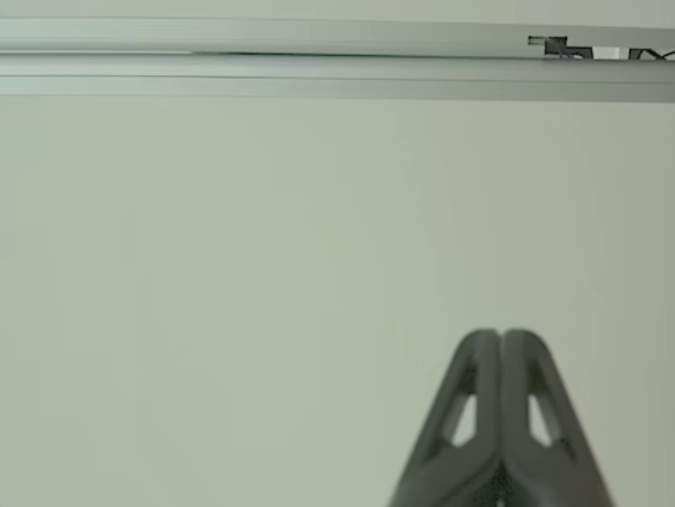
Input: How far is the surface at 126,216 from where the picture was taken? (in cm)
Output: Approximately 83.0 centimeters.
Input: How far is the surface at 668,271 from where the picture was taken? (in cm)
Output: Approximately 72.1 centimeters.
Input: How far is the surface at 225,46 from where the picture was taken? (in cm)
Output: Approximately 71.3 centimeters.
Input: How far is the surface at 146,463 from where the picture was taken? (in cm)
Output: Approximately 103.8 centimeters.
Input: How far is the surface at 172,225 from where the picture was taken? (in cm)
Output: Approximately 82.4 centimeters.
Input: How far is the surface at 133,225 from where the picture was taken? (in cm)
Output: Approximately 83.5 centimeters.
